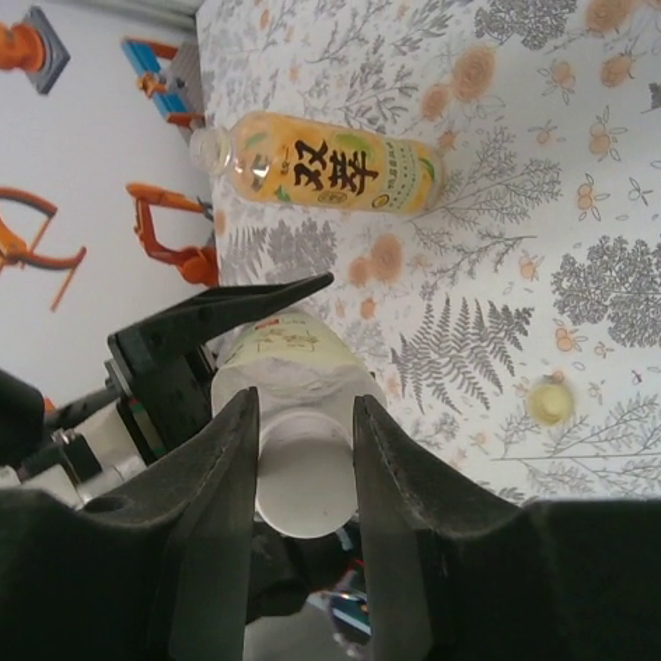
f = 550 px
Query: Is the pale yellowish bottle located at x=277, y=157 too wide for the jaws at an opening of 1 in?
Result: Yes.
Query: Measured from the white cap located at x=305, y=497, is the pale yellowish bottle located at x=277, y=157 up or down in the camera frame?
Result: up
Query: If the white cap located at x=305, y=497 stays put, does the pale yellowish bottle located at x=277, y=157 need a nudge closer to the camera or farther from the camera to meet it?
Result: closer
